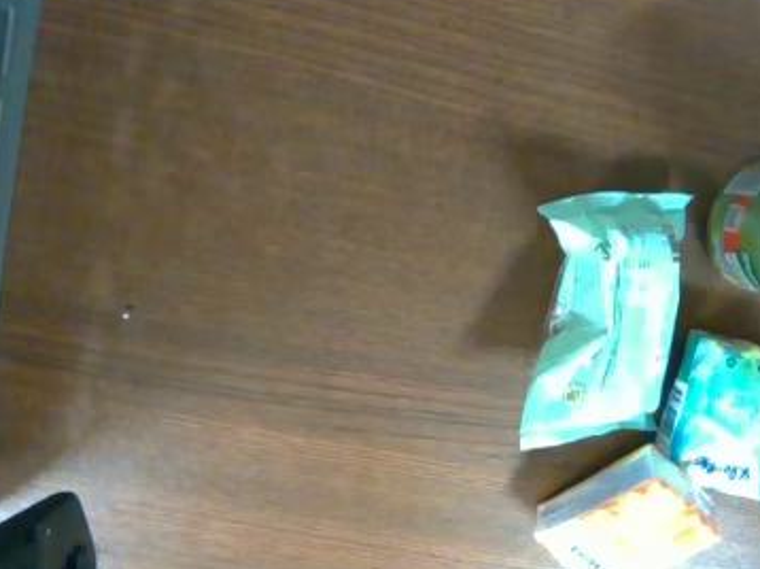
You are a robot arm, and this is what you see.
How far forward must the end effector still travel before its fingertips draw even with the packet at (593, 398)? 19.1 cm
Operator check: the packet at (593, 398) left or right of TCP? right
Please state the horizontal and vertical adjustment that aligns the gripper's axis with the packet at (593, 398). 7.2 cm right and 11.5 cm down
